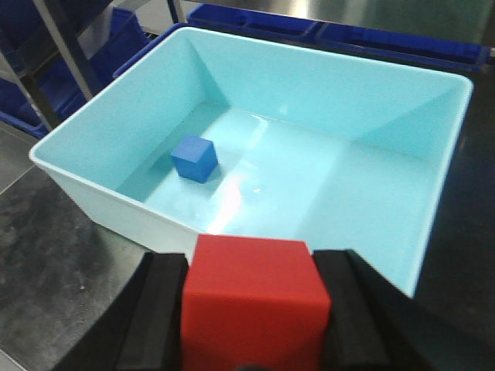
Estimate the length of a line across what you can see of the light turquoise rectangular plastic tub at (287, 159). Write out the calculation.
True size ≈ 32.3 cm
Edges: (67, 120), (441, 187)
Size in pixels = sqrt((441 - 67)^2 + (187 - 120)^2) = 380 px
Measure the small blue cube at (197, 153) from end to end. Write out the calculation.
True size ≈ 5.0 cm
Edges: (182, 176), (206, 140)
Size in pixels = sqrt((206 - 182)^2 + (176 - 140)^2) = 43 px
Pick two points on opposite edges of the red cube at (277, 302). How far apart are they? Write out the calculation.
True size ≈ 3.3 cm
Edges: (182, 302), (329, 302)
Size in pixels = 329 - 182 = 147 px
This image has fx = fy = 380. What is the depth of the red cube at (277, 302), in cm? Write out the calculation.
Distance from the camera = focal length * true size / size in pixels = 380 * 3.3 / 147 = 8.5 cm
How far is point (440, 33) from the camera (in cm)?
49.2
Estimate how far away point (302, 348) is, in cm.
9.1
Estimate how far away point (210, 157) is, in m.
0.418
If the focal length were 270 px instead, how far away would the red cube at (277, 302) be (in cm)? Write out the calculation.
Distance from the camera = focal length * true size / size in pixels = 270 * 3.3 / 147 = 6.1 cm
